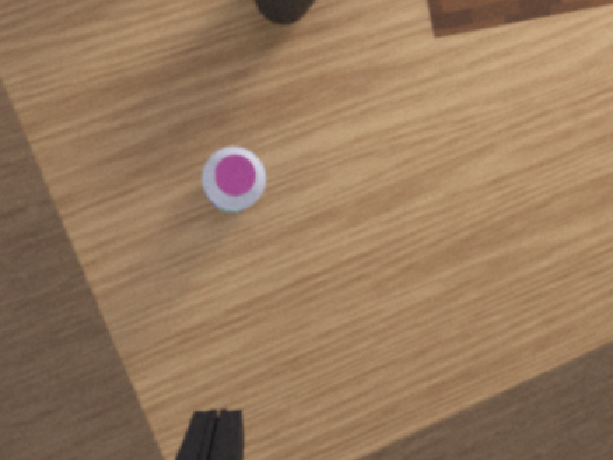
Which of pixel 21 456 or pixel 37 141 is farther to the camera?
pixel 21 456

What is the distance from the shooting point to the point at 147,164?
489 mm

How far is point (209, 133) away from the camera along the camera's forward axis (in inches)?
19.59

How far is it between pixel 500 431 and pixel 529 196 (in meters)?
1.248

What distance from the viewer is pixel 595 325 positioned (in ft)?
1.852

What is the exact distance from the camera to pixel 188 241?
496 millimetres

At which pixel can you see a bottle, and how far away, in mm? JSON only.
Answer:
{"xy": [233, 179], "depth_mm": 389}

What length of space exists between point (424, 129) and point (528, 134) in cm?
11.1

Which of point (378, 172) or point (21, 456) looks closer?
point (378, 172)

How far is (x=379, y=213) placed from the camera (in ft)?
1.722

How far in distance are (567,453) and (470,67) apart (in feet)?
4.911

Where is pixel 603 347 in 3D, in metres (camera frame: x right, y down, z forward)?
(0.904, 0.357, 1.622)

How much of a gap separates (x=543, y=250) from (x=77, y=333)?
1.200m

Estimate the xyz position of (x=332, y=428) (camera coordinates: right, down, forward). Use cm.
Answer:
(2.5, 19.5, 52.0)

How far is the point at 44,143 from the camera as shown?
0.475 m

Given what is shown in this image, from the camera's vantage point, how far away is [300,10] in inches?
18.32

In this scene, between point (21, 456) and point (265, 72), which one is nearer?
point (265, 72)

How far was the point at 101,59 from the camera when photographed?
1.580 ft
